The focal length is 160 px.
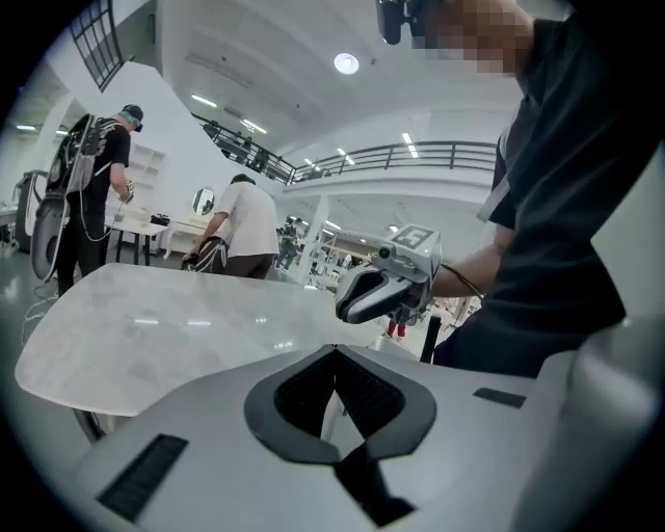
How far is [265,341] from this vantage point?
1.322ft

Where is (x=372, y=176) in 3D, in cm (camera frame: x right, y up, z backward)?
(80.1, 182.8, -280.6)

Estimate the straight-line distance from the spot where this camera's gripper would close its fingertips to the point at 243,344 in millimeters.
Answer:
372

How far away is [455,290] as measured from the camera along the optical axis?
0.938 ft

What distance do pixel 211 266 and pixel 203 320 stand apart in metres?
1.018

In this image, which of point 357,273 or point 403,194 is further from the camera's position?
point 403,194

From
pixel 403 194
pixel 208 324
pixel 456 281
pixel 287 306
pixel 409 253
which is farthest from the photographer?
pixel 403 194

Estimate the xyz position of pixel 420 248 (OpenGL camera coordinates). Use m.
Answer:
(0.127, 0.028, -0.208)

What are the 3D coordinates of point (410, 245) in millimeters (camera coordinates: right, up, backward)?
(118, 33, -219)

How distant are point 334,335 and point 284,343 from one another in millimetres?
214

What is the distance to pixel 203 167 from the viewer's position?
7.916ft

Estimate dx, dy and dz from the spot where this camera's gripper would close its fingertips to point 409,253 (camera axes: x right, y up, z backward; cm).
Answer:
(10.6, 7.5, -10.6)

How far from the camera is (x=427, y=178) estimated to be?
2.150m

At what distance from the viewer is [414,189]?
2371 millimetres

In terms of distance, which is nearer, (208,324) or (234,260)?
(208,324)

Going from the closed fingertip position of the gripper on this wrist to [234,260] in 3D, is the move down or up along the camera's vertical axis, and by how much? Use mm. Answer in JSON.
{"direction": "up", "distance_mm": 115}

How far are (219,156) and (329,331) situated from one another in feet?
13.763

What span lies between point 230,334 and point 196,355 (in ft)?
0.399

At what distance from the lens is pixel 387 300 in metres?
0.190

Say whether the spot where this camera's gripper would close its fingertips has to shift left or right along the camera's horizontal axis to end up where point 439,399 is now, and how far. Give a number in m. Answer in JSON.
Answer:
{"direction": "right", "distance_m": 0.037}

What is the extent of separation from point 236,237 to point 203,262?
1.224 feet

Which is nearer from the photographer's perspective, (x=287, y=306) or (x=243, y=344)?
(x=243, y=344)

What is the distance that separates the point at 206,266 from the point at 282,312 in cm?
99.1

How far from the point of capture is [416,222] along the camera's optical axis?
3972 millimetres

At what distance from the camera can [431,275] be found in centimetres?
21.4

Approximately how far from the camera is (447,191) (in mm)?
2024

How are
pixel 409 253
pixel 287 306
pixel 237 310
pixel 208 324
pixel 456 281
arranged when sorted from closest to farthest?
pixel 409 253 < pixel 456 281 < pixel 208 324 < pixel 237 310 < pixel 287 306
